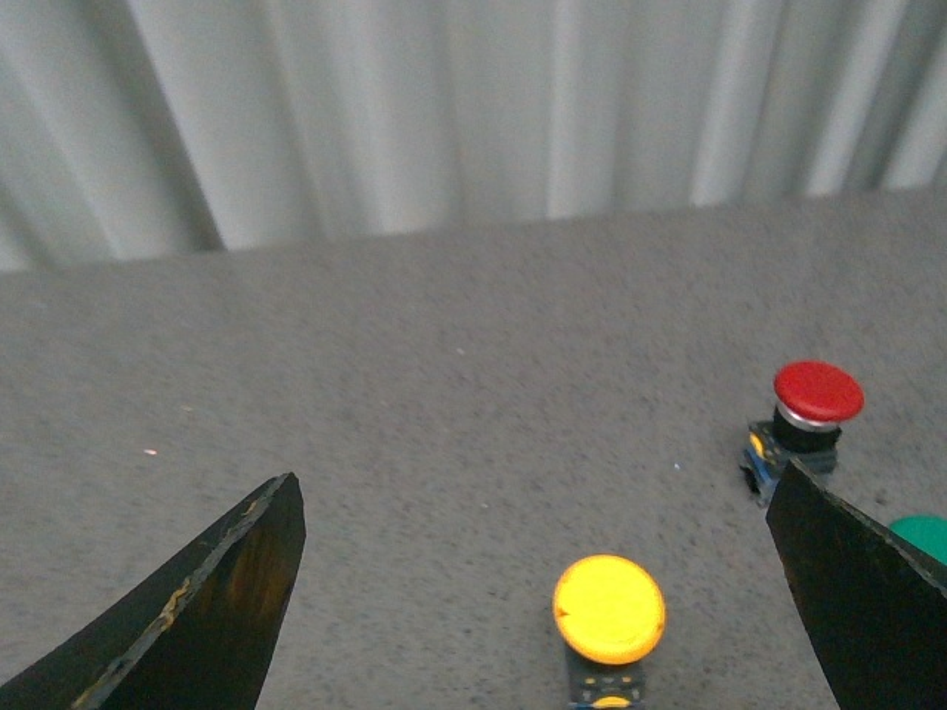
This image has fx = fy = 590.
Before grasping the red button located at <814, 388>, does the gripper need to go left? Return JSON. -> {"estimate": false}
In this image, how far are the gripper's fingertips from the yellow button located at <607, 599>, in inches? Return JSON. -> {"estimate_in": 5.1}
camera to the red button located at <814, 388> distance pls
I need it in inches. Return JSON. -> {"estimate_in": 10.8}
